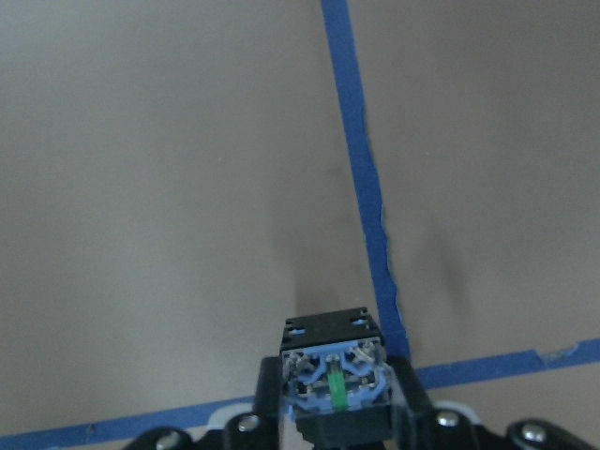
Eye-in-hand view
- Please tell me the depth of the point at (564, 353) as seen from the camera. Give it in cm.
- Somewhere near 17.5 centimeters.
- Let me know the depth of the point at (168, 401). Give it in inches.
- It's about 7.6 inches away.
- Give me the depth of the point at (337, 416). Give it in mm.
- 142 millimeters or so.
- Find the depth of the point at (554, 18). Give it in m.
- The camera is 0.164 meters from the point at (554, 18).
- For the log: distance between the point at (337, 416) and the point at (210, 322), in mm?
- About 71 millimeters.
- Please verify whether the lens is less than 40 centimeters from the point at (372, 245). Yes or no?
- Yes
